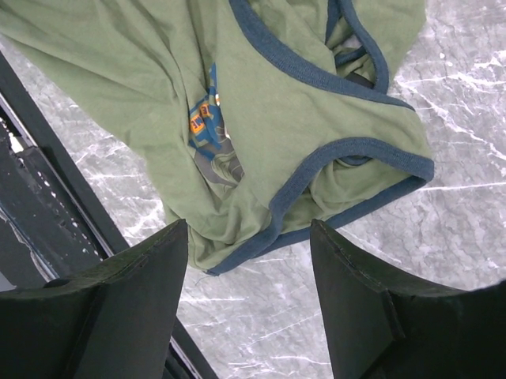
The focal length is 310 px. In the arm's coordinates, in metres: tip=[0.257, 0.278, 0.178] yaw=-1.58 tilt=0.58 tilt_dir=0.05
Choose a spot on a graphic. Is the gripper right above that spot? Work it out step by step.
Graphic: pixel (209, 130)
Spot straight below the gripper: (259, 171)
Offset right in the image ≈ -0.045 m
Offset up in the image ≈ 0.030 m
Image right, in the arm's axes = (cos(yaw), sin(yaw)) = (cos(-1.58), sin(-1.58)) = (-0.009, -1.000)
Image up, in the arm's axes = (-sin(yaw), cos(yaw)) = (1.000, -0.009)
Move = offset right * image right + offset up * image up = -0.045 * (-0.009, -1.000) + 0.030 * (1.000, -0.009) = (0.030, 0.045) m
Goal = tip + move = (0.257, 0.278) + (0.030, 0.045) = (0.287, 0.323) m
Distance to move = sqrt(0.030^2 + 0.045^2) = 0.054 m
Lined up (within 0.02 m)? 0.054 >= 0.02, so no
